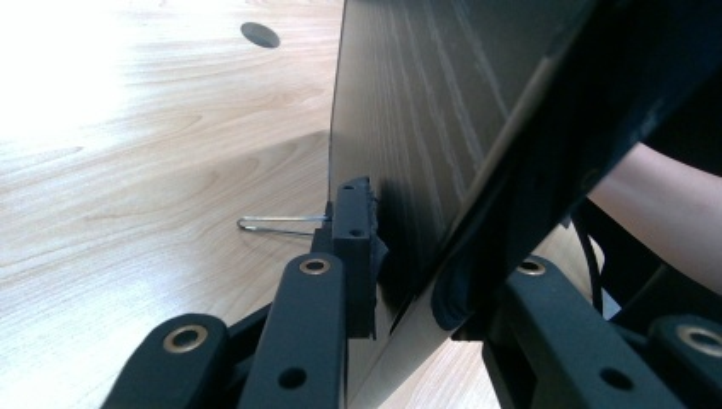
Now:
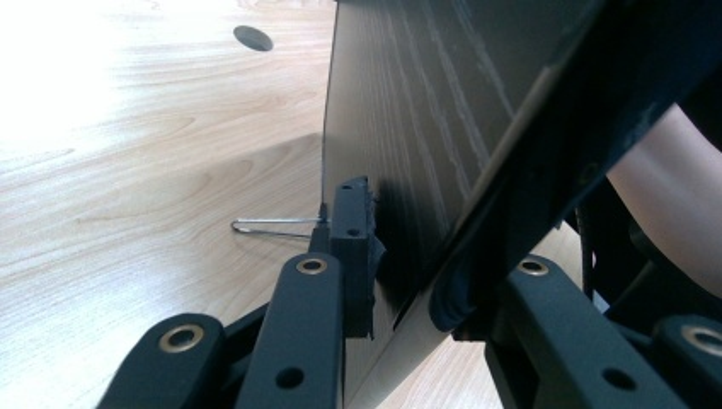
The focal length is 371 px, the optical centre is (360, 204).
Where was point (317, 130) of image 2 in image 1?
[324, 127]
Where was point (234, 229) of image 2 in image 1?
[240, 227]
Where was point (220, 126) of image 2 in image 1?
[227, 124]
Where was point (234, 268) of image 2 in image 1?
[239, 266]
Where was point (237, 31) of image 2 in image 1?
[244, 28]
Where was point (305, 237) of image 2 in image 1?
[311, 236]
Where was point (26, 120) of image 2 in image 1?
[36, 118]
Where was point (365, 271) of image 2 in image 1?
[367, 272]
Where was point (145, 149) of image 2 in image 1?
[152, 146]
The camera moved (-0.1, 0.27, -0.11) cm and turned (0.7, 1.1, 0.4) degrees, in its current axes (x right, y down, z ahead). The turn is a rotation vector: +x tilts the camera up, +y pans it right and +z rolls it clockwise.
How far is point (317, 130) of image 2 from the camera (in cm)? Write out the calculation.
In image 1: (324, 127)
Lens distortion: small
With the camera's turn undone = (324, 127) rotated by (-0.7, -1.1, -0.4) degrees = (316, 132)
Disparity in y = 132 - 130 = 2 px, too small to triangulate
Estimated depth ≈ 41.3 cm
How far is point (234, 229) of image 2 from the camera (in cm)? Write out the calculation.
In image 1: (240, 227)
Lens distortion: small
With the camera's turn undone = (240, 227) rotated by (-0.7, -1.1, -0.4) degrees = (232, 233)
Disparity in y = 233 - 229 = 4 px, too small to triangulate
Estimated depth ≈ 29.2 cm
